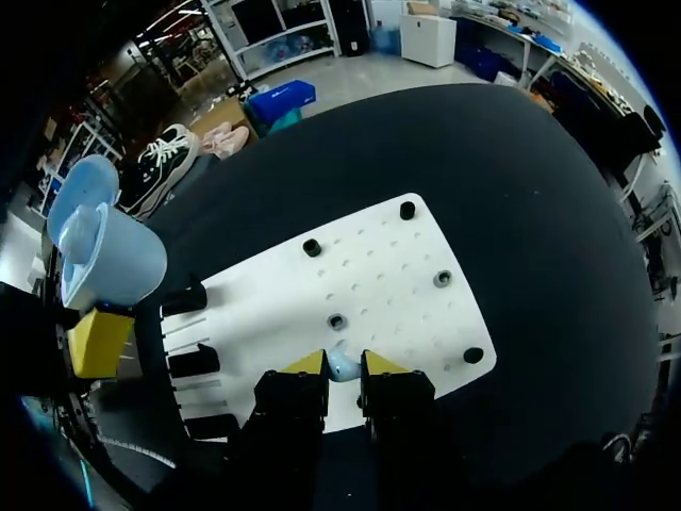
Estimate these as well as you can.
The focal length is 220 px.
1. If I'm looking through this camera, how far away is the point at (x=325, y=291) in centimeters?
16.6
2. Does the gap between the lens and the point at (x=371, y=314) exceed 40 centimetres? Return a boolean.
false
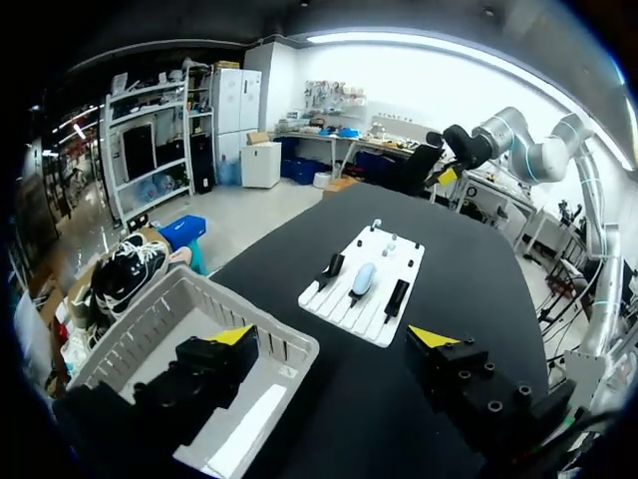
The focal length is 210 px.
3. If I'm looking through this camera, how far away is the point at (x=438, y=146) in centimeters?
176.8
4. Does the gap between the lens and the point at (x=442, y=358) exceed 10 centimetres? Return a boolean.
false
